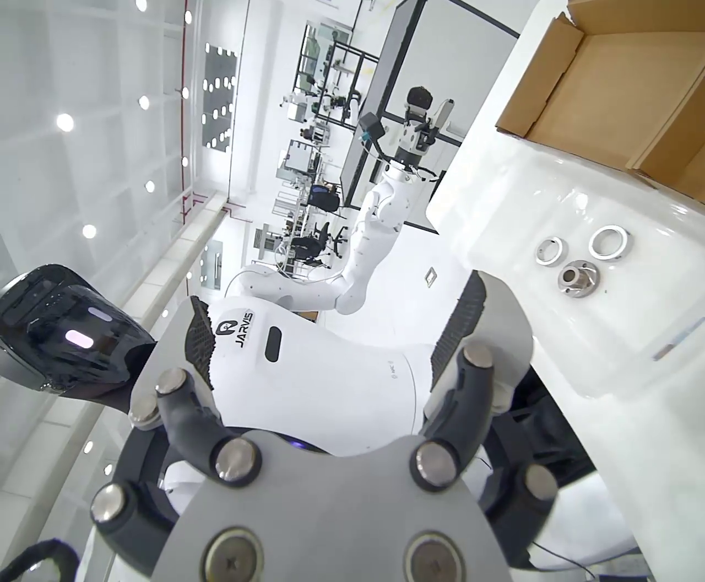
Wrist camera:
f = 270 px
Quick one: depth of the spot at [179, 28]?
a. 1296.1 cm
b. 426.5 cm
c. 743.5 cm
b
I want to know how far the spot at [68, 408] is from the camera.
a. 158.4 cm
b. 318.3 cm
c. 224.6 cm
b
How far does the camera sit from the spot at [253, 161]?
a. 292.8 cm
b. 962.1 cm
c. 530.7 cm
c
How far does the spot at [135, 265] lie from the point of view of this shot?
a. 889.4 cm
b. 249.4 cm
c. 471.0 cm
c
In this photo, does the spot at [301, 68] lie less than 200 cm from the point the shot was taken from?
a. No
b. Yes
a
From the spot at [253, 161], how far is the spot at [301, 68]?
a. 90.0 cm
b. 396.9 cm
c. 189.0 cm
c
